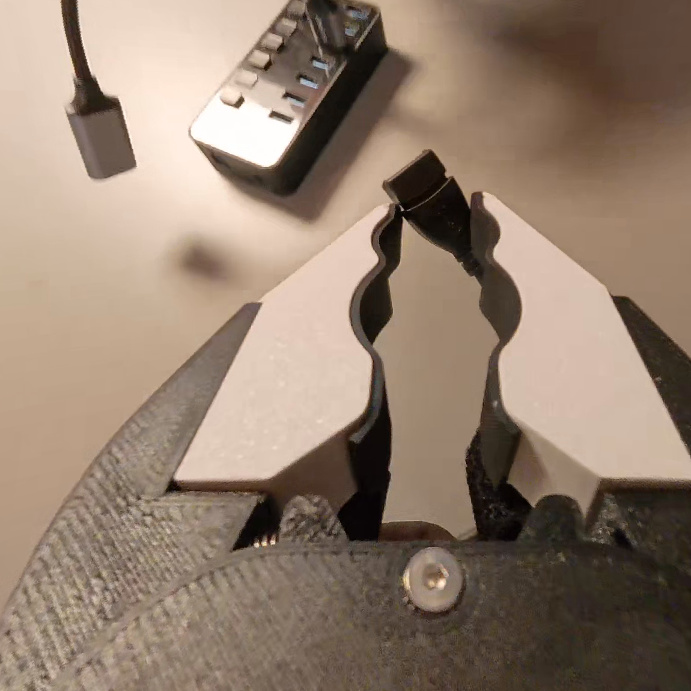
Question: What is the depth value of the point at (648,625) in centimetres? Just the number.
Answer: 4.9

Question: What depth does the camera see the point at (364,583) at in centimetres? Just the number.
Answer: 5.6

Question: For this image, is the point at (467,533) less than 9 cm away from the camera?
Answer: No

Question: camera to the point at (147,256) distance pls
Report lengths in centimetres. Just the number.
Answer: 24.0

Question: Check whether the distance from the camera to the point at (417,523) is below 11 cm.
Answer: No

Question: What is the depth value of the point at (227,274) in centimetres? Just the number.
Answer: 22.9

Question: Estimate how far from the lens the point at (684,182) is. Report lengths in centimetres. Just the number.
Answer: 18.9

